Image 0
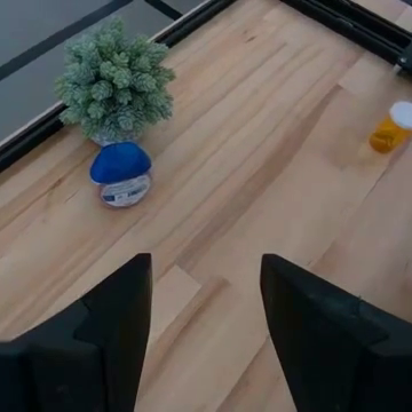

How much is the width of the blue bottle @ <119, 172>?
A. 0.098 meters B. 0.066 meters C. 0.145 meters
B.
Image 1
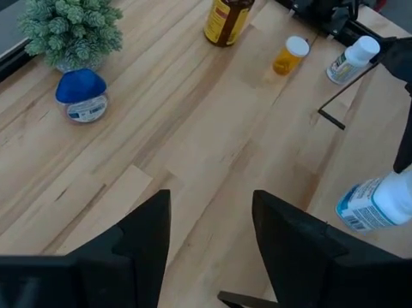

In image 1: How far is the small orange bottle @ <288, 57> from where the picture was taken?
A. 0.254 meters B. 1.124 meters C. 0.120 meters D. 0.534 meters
D.
